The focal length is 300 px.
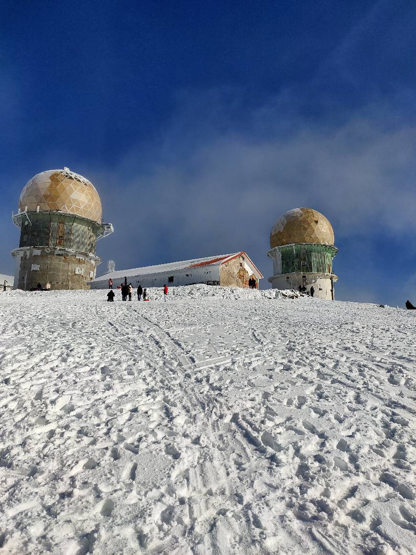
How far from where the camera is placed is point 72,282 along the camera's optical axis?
32.9m

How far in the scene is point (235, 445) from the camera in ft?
11.0

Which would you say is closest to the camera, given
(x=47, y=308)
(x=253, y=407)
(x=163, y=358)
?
(x=253, y=407)

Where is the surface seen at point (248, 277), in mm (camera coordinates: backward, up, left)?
(-33781, -27, -4620)

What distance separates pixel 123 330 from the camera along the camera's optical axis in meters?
9.34

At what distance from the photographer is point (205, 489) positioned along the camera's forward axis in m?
2.76

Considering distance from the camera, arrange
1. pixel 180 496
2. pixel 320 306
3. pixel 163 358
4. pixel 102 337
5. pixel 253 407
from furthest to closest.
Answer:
pixel 320 306 → pixel 102 337 → pixel 163 358 → pixel 253 407 → pixel 180 496

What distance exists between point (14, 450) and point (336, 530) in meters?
3.24

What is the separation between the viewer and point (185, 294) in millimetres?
24484

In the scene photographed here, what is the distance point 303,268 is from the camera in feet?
124

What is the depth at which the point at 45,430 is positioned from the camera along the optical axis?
363 centimetres

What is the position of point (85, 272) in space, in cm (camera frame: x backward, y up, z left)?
(-3409, 52, 1399)

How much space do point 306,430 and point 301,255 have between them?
119 ft

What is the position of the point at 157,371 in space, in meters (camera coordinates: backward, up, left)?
(-5.57, -1.75, 0.95)

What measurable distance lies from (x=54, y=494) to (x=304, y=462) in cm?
243

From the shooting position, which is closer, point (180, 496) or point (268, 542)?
point (268, 542)

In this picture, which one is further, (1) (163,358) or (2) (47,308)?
(2) (47,308)

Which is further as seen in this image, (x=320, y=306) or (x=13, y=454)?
(x=320, y=306)

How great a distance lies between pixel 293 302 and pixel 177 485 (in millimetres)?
19558

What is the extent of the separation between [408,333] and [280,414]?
773 centimetres

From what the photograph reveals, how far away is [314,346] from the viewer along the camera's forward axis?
24.8 ft

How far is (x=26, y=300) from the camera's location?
18.8 m

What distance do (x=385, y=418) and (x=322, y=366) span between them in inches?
78.7
